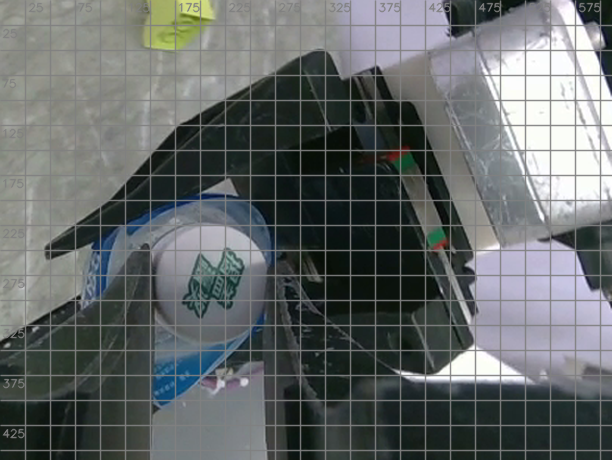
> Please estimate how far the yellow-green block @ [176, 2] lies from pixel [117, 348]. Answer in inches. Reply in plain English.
approx 14.0 in
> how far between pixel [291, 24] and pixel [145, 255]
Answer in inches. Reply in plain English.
That's roughly 17.9 in.
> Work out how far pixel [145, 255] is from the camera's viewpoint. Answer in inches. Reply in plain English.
It's roughly 5.4 in from the lens.
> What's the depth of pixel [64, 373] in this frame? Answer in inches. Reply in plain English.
That's 2.9 in.
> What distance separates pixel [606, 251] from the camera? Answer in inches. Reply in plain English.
Close to 4.5 in.
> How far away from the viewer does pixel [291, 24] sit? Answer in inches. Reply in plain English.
21.4 in from the camera.
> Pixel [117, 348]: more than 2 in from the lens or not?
yes
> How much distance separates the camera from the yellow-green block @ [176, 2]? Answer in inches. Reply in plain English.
About 15.3 in from the camera.
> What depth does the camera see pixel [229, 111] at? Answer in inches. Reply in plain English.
Depth: 6.4 in.
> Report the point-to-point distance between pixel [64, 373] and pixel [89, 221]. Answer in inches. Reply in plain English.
approx 4.8 in
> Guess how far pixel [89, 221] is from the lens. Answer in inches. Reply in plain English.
It's roughly 7.3 in from the lens.
